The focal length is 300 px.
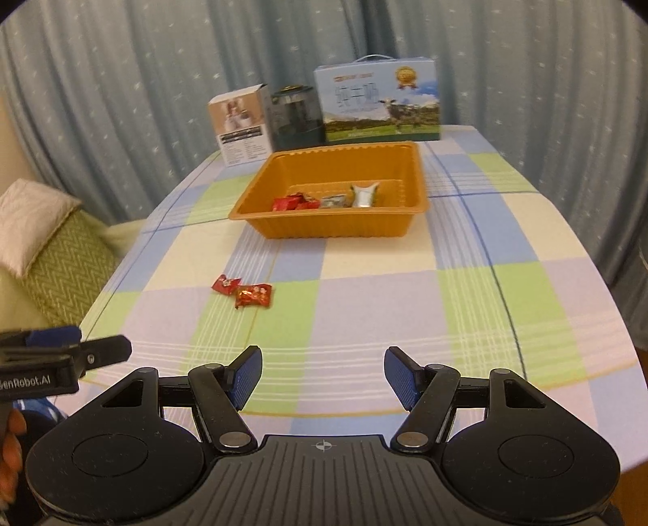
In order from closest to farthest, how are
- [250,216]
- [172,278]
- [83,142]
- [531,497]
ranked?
1. [531,497]
2. [250,216]
3. [172,278]
4. [83,142]

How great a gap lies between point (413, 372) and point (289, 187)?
20.33 inches

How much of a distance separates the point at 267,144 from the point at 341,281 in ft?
1.62

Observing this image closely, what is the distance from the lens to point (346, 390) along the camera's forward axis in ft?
0.88

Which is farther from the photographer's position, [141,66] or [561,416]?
[141,66]

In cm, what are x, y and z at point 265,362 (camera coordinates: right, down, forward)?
(-6.1, 8.7, 30.7)

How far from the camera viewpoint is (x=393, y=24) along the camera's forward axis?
1.869 feet

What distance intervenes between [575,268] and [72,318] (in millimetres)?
1399

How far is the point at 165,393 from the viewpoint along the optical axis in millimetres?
78

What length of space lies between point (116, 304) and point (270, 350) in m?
0.31

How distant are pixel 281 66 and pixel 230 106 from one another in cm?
29.7

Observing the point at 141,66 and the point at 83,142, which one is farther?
the point at 83,142

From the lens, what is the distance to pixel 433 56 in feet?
2.12

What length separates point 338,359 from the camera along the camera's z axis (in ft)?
0.97

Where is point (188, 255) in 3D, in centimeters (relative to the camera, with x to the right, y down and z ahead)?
(-23.0, -4.1, 47.7)

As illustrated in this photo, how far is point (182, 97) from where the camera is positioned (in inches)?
31.22

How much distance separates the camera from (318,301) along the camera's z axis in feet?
1.17

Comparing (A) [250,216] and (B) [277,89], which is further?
(B) [277,89]

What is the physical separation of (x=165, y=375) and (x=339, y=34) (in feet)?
2.73

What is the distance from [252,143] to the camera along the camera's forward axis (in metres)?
0.69

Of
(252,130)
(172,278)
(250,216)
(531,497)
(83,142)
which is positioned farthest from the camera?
(83,142)

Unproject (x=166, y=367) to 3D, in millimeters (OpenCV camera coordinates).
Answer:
(-189, 106, 319)

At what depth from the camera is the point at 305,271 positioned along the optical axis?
39.7 cm
